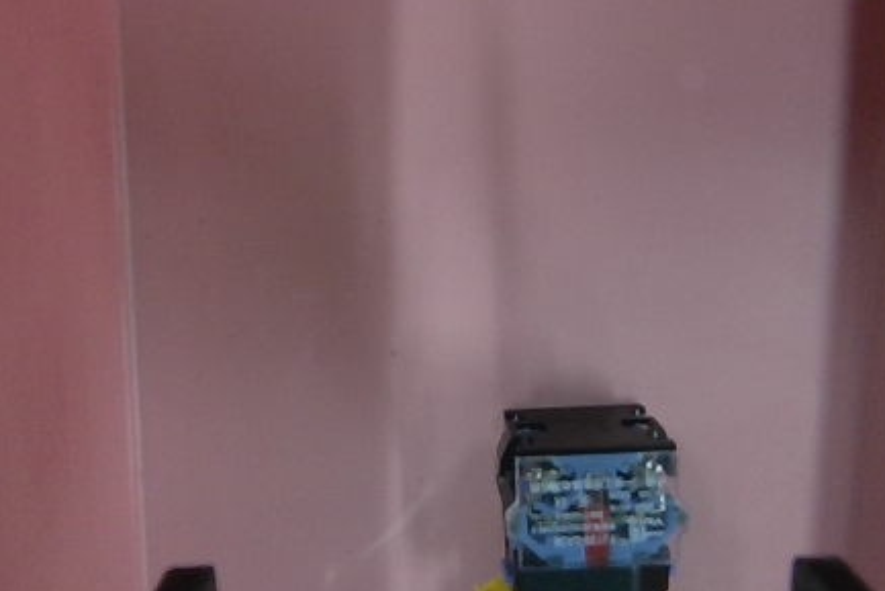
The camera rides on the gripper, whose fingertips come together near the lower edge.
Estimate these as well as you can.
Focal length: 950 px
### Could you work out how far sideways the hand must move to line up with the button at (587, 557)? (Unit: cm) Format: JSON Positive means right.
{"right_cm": 1.9}

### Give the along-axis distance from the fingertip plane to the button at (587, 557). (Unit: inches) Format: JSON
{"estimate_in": 1.0}

